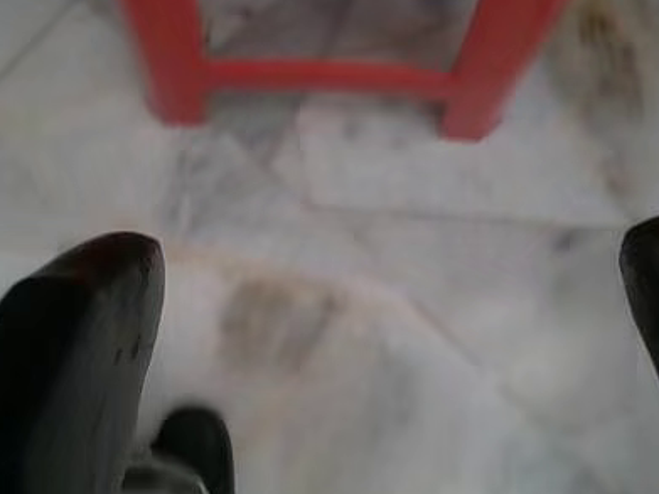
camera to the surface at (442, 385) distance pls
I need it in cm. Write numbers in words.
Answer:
sixty-six centimetres
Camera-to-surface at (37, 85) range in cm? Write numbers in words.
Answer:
sixty-six centimetres
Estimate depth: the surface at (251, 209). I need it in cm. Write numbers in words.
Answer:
sixty-six centimetres
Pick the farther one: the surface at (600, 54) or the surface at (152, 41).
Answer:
the surface at (600, 54)
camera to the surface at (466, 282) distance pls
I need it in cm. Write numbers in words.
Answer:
sixty-six centimetres
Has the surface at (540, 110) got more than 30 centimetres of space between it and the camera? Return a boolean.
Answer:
true
